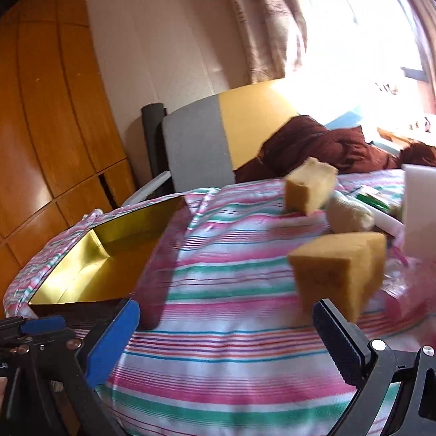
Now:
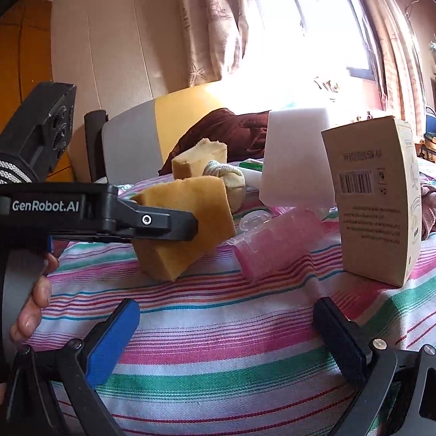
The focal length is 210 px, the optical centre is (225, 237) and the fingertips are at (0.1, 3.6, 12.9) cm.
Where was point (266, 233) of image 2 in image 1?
[413, 288]
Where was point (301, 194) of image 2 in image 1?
[426, 251]
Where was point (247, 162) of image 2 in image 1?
[362, 193]
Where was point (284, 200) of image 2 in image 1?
[415, 254]
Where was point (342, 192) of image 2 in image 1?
out of view
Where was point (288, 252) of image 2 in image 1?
[420, 300]
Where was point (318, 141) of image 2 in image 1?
out of view
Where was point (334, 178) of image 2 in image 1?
out of view
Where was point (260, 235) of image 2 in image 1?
[410, 290]
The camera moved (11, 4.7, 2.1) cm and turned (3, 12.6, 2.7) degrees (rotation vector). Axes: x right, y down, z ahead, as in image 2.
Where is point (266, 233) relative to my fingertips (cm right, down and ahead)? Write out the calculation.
Match in image 1: (413, 288)
Lens distortion: too large to triangulate
Estimated depth: about 13.6 cm
Right of the camera = (x - centre x) * depth / focal length = (266 - 225) * 13.6 / 210 = 2.7 cm
Down from the camera = (y - centre y) * depth / focal length = (233 - 237) * 13.6 / 210 = -0.3 cm
From the fingertips = (right, down, depth) - fingertips = (2.7, -0.3, 13.6) - (0.1, 3.6, 12.9) = (2.6, -3.9, 0.7) cm
Would the fingertips close on that exact spot? no
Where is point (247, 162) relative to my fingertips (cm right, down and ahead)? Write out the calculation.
Match in image 1: (362, 193)
Lens distortion: too large to triangulate
Estimated depth: about 27.3 cm
Right of the camera: about 2.9 cm
Down from the camera: about -10.4 cm
From the fingertips = (right, down, depth) - fingertips = (2.9, -10.4, 27.3) - (0.1, 3.6, 12.9) = (2.8, -14.0, 14.4) cm
Would the fingertips close on that exact spot? no
